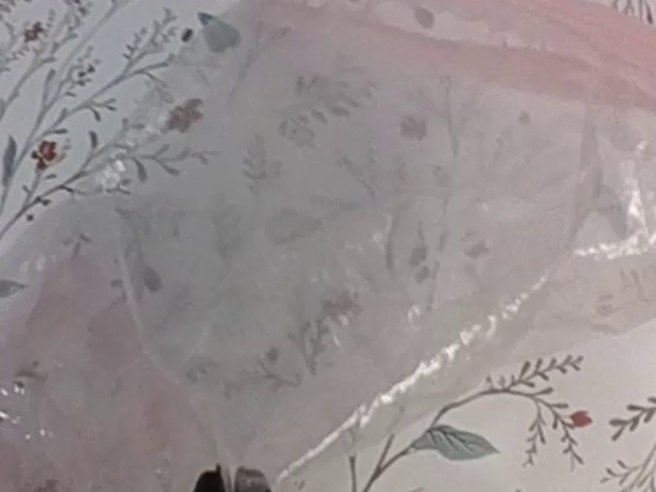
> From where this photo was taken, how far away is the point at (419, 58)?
About 24.7 centimetres
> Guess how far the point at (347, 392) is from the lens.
About 20.5 centimetres
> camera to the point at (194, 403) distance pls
About 21.2 centimetres
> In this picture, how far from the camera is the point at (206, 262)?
About 23.5 centimetres
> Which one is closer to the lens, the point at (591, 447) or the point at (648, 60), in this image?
The point at (591, 447)
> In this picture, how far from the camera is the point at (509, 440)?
About 20.4 centimetres
